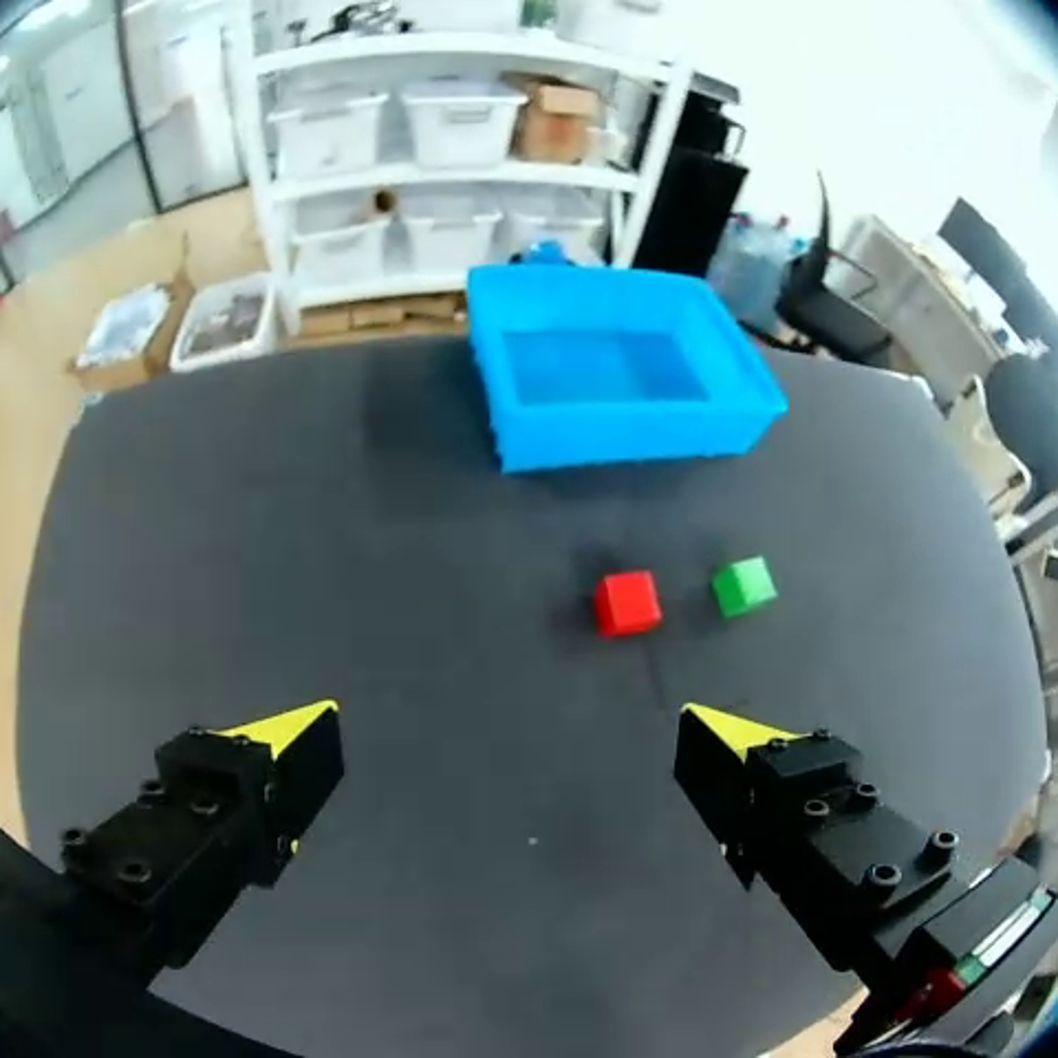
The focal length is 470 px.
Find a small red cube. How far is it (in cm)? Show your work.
Position in the image: (622, 598)
Endpoints: (622, 574), (631, 635)
Apparent size = sqrt((631 - 622)^2 + (635 - 574)^2) = 62 px
Actual size ≈ 3.7 cm
Depth = focal length * actual size / apparent size = 470 * 3.7 / 62 = 28.0 cm
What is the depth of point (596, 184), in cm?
105.3
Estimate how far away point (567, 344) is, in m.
0.40
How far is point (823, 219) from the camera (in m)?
0.89
